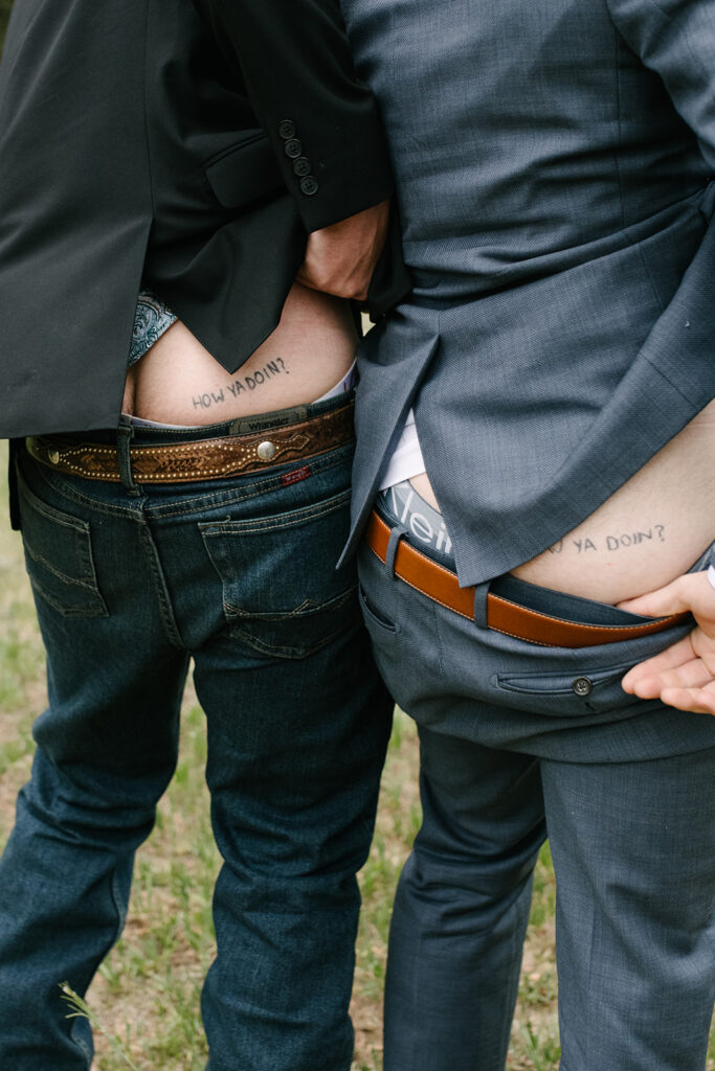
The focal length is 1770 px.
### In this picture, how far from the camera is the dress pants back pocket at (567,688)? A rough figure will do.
1.7 m.

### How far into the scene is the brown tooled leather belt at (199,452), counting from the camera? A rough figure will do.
1.8 m.

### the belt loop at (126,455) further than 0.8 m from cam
Yes.

